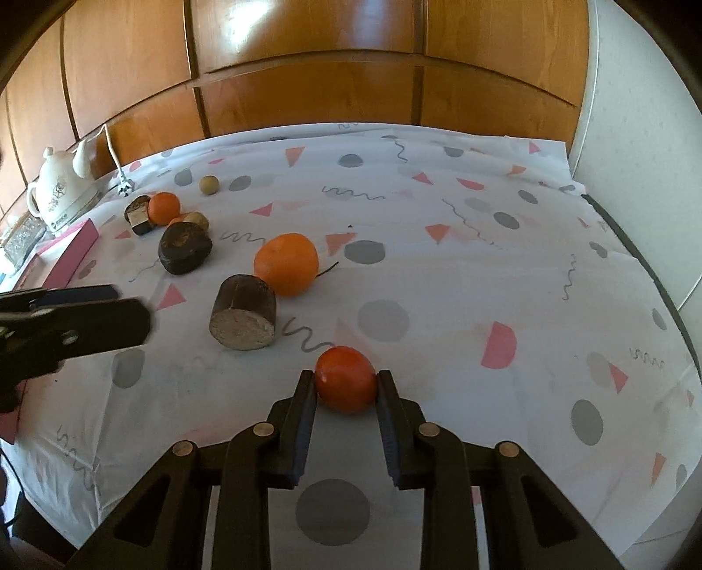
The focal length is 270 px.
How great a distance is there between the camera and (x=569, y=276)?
18.0 cm

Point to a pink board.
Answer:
(73, 254)

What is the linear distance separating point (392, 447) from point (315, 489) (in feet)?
0.150

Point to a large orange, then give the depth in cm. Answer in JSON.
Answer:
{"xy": [286, 263], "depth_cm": 15.0}

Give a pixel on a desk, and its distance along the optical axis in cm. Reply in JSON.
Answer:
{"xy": [439, 281], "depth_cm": 17.7}

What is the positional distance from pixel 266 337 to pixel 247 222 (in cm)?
14.5

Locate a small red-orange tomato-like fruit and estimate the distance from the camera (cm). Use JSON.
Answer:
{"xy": [347, 379], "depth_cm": 10.8}

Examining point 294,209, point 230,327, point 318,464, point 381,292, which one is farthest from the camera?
point 294,209

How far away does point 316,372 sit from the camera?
0.115 meters

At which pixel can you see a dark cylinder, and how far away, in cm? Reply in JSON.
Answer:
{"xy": [244, 318], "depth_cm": 12.6}

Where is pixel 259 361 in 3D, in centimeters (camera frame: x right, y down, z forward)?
(-4.6, 3.0, 13.9)

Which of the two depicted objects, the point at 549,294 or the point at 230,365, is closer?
the point at 230,365

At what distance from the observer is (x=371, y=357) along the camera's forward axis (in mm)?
140

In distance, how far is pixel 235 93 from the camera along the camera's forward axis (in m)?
0.334

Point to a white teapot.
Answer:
[59,193]

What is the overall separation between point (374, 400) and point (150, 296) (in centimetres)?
18.2

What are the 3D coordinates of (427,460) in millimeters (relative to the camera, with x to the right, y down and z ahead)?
(24, 46, 68)

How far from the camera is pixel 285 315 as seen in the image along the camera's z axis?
6.31 inches

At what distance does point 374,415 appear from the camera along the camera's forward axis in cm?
11.8

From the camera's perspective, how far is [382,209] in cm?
23.9

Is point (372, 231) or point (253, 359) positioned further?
point (372, 231)

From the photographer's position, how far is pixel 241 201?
26.3 cm

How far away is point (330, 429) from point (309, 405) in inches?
0.94
